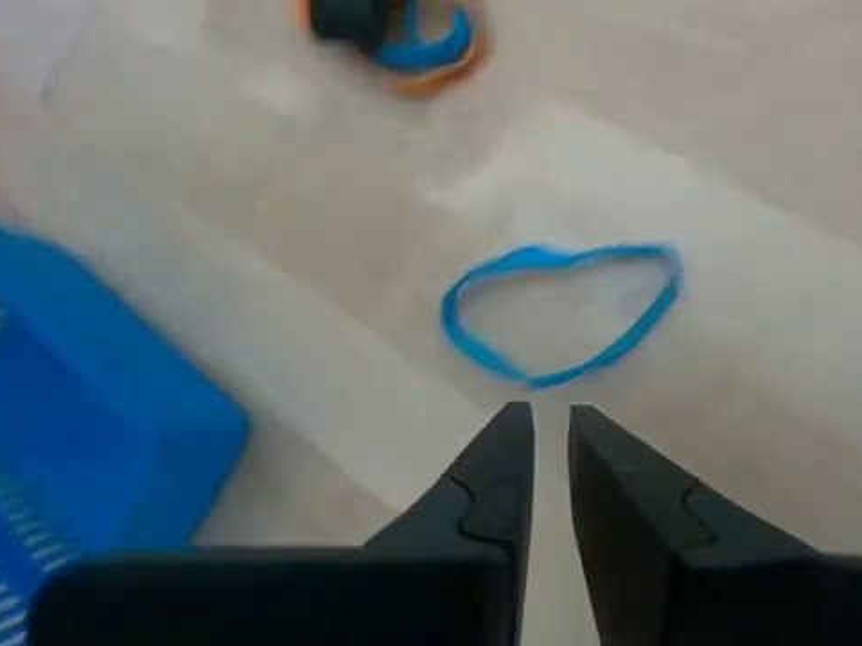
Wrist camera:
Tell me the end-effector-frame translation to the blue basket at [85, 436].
left by 7.1 inches / down by 2.7 inches / forward by 4.4 inches
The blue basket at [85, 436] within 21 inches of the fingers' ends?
yes
